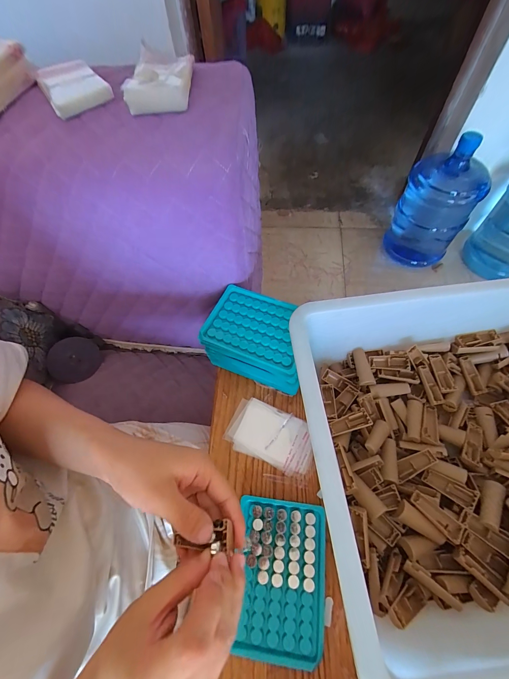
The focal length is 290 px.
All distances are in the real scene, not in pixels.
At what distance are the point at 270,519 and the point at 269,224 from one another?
1214 mm

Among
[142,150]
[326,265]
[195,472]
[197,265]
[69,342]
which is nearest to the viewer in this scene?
[195,472]

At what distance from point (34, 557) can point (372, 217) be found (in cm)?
140.1

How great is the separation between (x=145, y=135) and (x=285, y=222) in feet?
3.555

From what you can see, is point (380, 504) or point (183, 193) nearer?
point (380, 504)

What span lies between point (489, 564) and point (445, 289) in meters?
0.274

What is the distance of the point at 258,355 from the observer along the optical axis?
360 millimetres

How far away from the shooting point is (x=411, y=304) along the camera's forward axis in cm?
33.2

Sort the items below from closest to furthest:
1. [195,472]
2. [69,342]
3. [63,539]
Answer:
[195,472]
[63,539]
[69,342]

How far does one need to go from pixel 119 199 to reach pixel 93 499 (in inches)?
13.15

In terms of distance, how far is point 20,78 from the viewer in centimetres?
33.3

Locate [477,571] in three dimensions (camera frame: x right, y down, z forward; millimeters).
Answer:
(206, 214, 269)

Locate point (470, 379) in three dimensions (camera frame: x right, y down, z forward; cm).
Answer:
(27.5, 5.1, 37.2)

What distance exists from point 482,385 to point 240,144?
402mm

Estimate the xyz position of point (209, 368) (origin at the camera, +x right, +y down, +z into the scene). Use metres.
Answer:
(-0.085, 0.053, 0.542)

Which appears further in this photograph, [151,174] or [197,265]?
[197,265]

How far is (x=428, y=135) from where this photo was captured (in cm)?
96.6

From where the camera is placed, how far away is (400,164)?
134.6 cm

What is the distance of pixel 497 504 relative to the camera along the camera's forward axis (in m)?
0.291

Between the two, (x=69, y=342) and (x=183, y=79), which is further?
(x=69, y=342)

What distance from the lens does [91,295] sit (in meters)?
0.461

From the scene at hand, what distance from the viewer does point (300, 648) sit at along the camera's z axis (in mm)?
277

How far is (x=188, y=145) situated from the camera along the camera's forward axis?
11.44 inches
